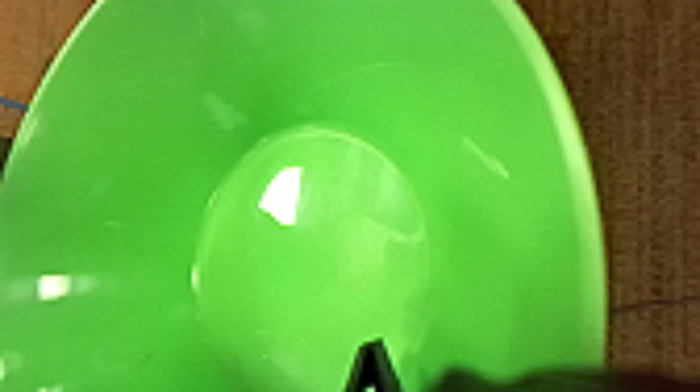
Input: Which sits closer to the camera, point column 360, row 64 or point column 560, row 260, in this frame? Reply in plain English.
Output: Point column 560, row 260 is nearer the lens.
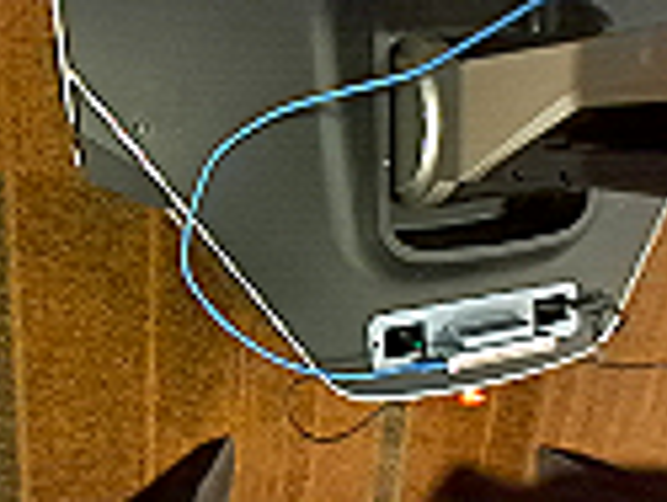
Input: Which sits closer to the camera, point column 328, row 216 or point column 573, row 291, in this frame? Reply in plain English.
Output: Point column 328, row 216 is nearer the lens.
